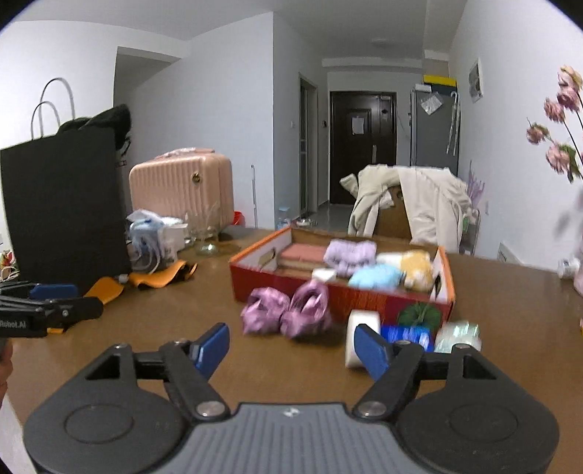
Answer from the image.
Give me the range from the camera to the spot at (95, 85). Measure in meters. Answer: 1.915 meters.
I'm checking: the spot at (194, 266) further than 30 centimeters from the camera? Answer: Yes.
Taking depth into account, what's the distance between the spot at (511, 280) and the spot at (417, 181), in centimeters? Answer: 71.0 centimeters.
